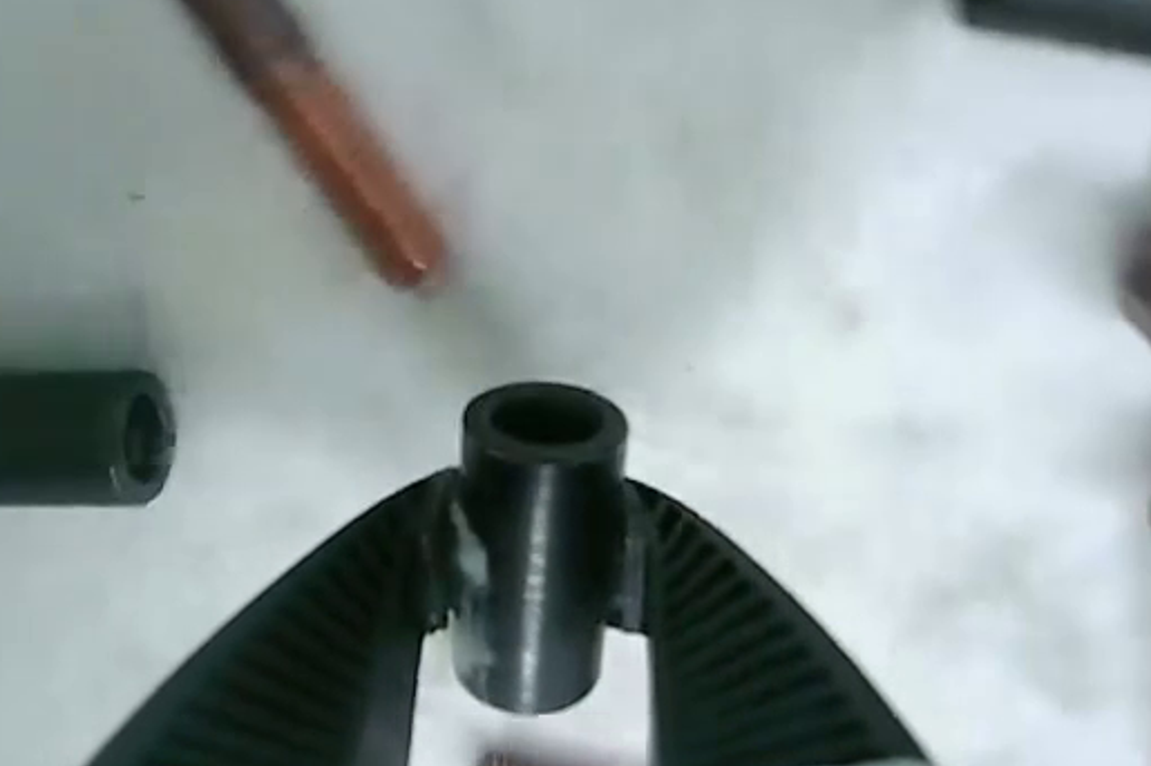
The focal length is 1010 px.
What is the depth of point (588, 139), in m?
0.116
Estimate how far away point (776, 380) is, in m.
0.128
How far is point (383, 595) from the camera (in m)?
0.106
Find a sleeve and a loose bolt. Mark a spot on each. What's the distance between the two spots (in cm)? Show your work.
Sleeve: at (541, 570), depth ≈ 10.8 cm
Loose bolt: at (249, 34), depth ≈ 10.4 cm
Gap across the image ≈ 6.4 cm
Depth gap = 10.8 - 10.4 = 0.4 cm
Distance = √(gap across the image² + depth gap²) = √(6.4² + 0.4²) = 6.4 cm
